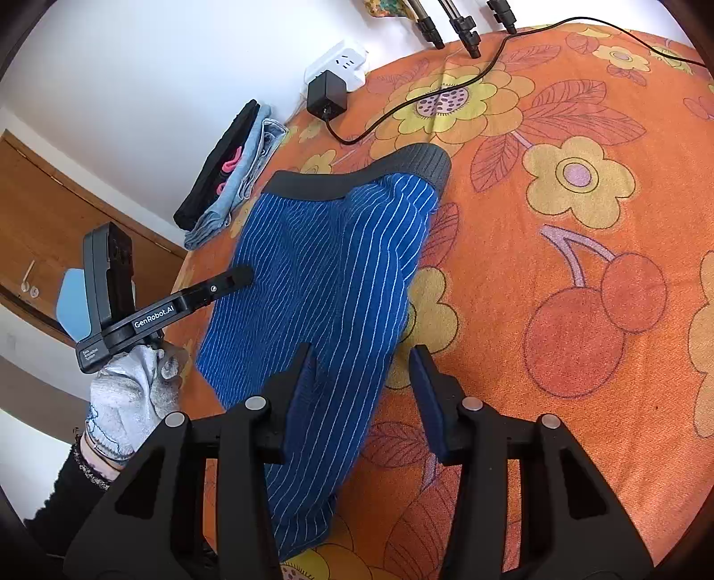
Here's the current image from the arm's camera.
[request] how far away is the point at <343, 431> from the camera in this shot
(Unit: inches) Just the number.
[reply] 4.5
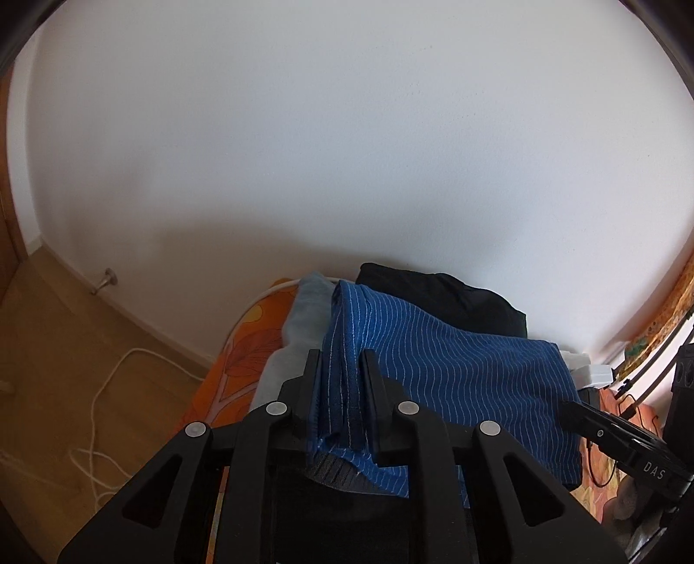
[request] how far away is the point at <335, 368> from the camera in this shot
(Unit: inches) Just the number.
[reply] 4.1
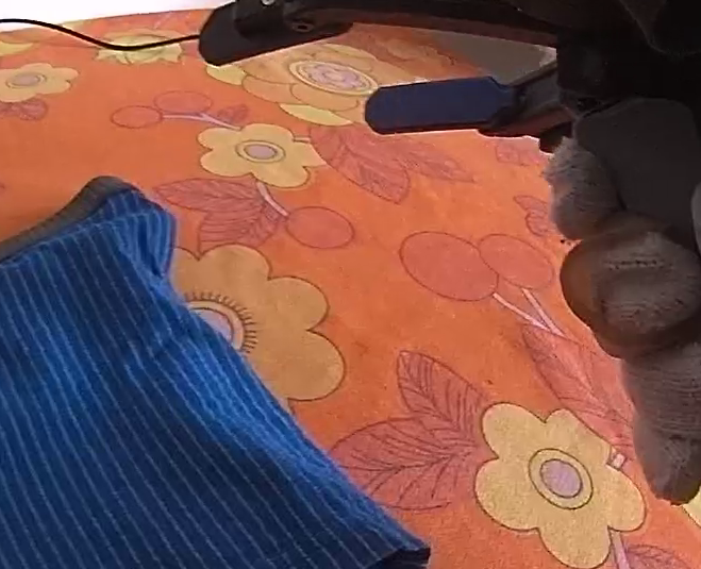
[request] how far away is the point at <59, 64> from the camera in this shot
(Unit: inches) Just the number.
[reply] 15.9
